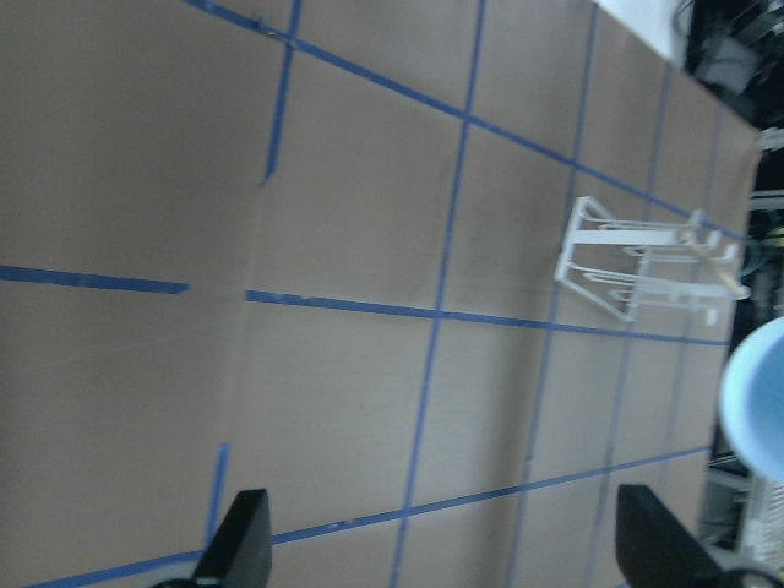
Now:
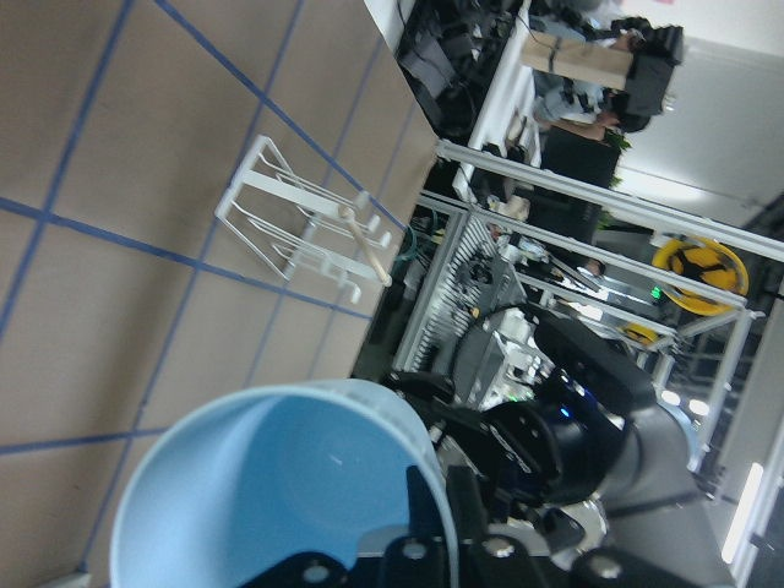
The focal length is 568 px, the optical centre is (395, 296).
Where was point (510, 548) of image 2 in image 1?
on the gripper
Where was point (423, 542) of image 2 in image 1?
on the gripper
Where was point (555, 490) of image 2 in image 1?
out of view
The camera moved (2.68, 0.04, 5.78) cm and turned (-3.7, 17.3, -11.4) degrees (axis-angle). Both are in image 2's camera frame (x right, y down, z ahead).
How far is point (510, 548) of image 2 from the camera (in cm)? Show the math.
In image 1: it moves with the camera, so can't triangulate
Depth by eye ≈ 11.3 cm
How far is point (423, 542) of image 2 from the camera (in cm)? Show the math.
In image 1: it moves with the camera, so can't triangulate
Depth by eye ≈ 11.6 cm
